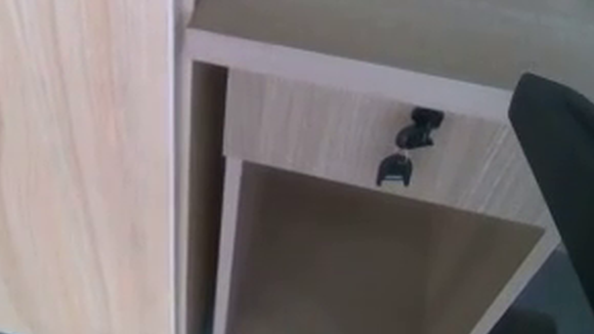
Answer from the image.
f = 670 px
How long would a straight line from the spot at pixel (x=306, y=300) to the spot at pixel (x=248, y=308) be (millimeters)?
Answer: 84mm
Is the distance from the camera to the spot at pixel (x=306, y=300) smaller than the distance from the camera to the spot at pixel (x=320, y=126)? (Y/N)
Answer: N
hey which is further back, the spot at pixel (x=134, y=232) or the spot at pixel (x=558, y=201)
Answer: The spot at pixel (x=134, y=232)
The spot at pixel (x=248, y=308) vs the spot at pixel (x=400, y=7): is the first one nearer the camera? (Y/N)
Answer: N
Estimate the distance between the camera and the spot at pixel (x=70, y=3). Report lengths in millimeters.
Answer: 460mm
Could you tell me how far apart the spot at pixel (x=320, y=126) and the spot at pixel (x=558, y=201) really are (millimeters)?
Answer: 411mm
